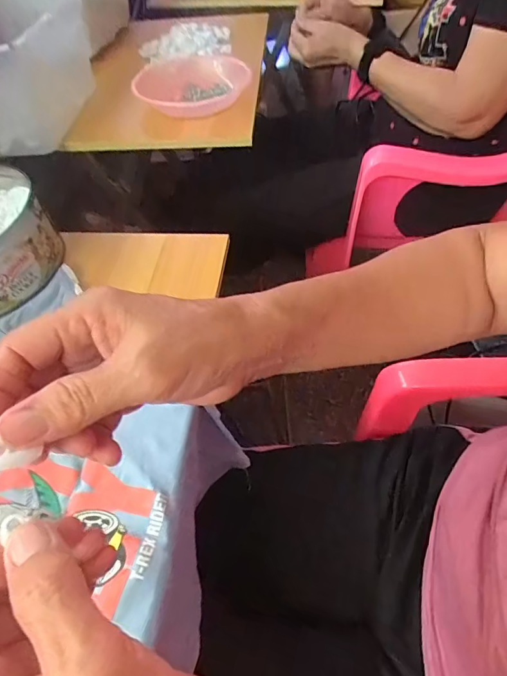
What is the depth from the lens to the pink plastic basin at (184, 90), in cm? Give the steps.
Opposite edges: (131, 84), (251, 80)
Real span parallel to the image plane ≈ 20.9 cm
Span in pixels = √((251 − 131)² + (84 − 80)²) = 120 px
Focal length ≈ 420 px
Distance = focal length × real span ÷ span in pixels = 420 × 20.9 ÷ 120 = 73.2 cm
